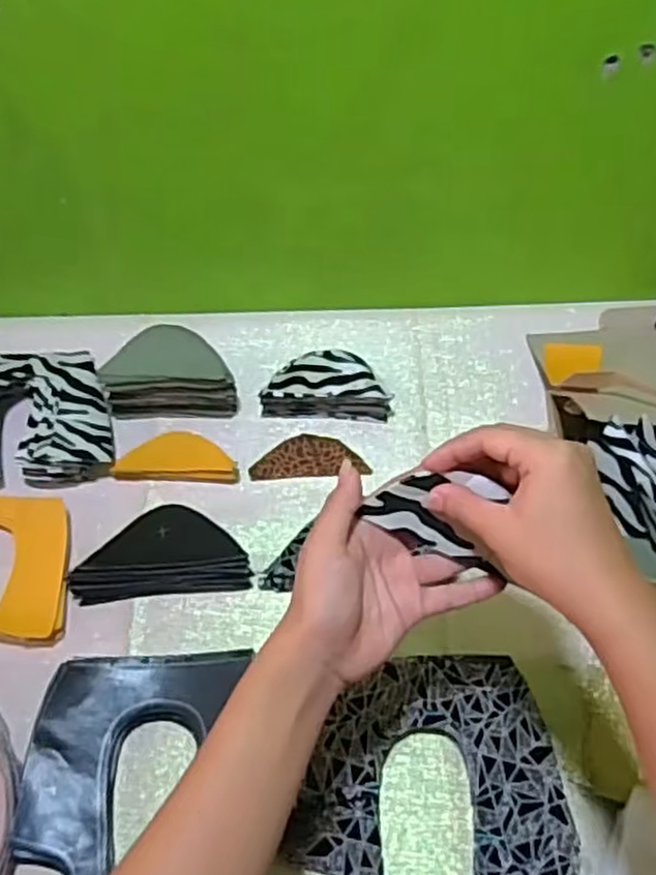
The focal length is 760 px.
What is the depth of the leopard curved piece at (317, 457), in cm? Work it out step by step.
Opposite edges: (247, 473), (369, 466)
Physical span ≈ 11.3 cm
Span in the image = √((369 − 247)² + (473 − 466)²) = 122 px
Depth = focal length × physical span ÷ span in the image = 760 × 11.3 ÷ 122 = 70.4 cm
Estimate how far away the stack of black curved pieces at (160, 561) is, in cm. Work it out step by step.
Opposite edges: (67, 581), (250, 562)
Physical span ≈ 15.4 cm
Span in the image = √((250 − 67)² + (581 − 562)²) = 184 px
Depth = focal length × physical span ÷ span in the image = 760 × 15.4 ÷ 184 = 63.6 cm
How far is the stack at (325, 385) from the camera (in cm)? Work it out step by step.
Opposite edges: (260, 391), (391, 397)
Physical span ≈ 12.4 cm
Span in the image = √((391 − 260)² + (397 − 391)²) = 131 px
Depth = focal length × physical span ÷ span in the image = 760 × 12.4 ÷ 131 = 71.9 cm
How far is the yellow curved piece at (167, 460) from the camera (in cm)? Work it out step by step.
Opposite edges: (111, 470), (239, 475)
Physical span ≈ 11.7 cm
Span in the image = √((239 − 111)² + (475 − 470)²) = 128 px
Depth = focal length × physical span ÷ span in the image = 760 × 11.7 ÷ 128 = 69.5 cm
